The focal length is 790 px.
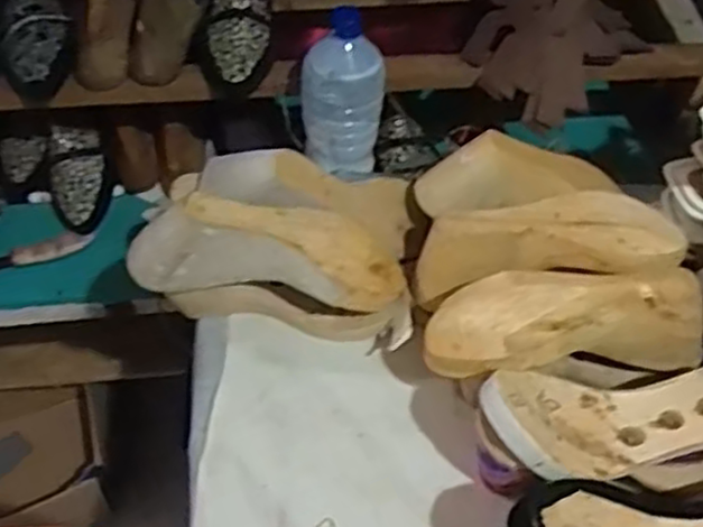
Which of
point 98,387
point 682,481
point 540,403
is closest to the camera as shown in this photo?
point 540,403

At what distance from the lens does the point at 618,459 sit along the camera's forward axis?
0.582m

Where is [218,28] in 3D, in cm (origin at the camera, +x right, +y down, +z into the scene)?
(-14.4, -25.4, 84.0)

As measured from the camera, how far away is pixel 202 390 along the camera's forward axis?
680mm

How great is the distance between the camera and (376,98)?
815 millimetres

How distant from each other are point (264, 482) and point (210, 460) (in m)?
0.047

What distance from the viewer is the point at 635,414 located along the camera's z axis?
0.601 m

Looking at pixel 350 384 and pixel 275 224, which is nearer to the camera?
pixel 275 224

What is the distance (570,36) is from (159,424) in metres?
0.943

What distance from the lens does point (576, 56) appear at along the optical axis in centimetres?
89.9

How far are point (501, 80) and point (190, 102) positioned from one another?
0.355 metres

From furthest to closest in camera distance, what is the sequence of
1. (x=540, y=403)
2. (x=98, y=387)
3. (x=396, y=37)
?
1. (x=98, y=387)
2. (x=396, y=37)
3. (x=540, y=403)

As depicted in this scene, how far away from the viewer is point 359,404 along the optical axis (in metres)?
0.691

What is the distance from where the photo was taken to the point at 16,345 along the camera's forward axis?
127.0 centimetres

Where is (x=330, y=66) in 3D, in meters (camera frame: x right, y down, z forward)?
(-0.022, -0.199, 0.793)

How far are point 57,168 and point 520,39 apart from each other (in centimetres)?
56.9

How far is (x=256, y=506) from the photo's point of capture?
632mm

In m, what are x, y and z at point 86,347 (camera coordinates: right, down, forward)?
(-0.428, 0.135, 1.275)

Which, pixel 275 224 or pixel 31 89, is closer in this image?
pixel 275 224

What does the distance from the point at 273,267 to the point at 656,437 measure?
0.313 meters

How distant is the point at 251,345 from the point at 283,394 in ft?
0.173

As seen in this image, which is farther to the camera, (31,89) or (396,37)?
(396,37)

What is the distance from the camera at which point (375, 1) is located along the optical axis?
39.70 inches
